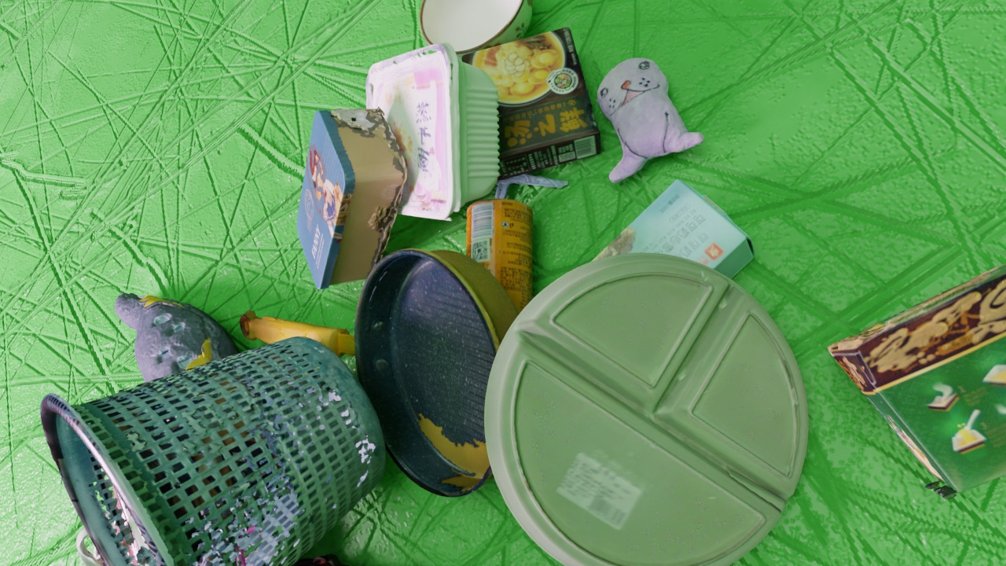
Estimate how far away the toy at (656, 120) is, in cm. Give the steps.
Edge pixels: (620, 62), (664, 156)
Real size ≈ 8.9 cm
Size in the image = √((664 - 620)² + (156 - 62)²) = 104 px
Focal length ≈ 720 px
Depth = focal length · real size / size in the image = 720 · 8.9 / 104 = 61.6 cm
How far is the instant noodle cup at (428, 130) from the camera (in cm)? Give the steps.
Edge pixels: (432, 44), (432, 219)
Real size ≈ 15.2 cm
Size in the image = 219 - 44 = 175 px
Depth = focal length · real size / size in the image = 720 · 15.2 / 175 = 62.5 cm
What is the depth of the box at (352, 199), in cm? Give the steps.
Edge pixels: (366, 109), (337, 284)
Real size ≈ 16.3 cm
Size in the image = √((366 - 337)² + (284 - 109)²) = 177 px
Depth = focal length · real size / size in the image = 720 · 16.3 / 177 = 66.3 cm
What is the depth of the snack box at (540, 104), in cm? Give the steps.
Edge pixels: (515, 41), (551, 167)
Real size ≈ 11.9 cm
Size in the image = √((551 - 515)² + (167 - 41)²) = 131 px
Depth = focal length · real size / size in the image = 720 · 11.9 / 131 = 65.4 cm
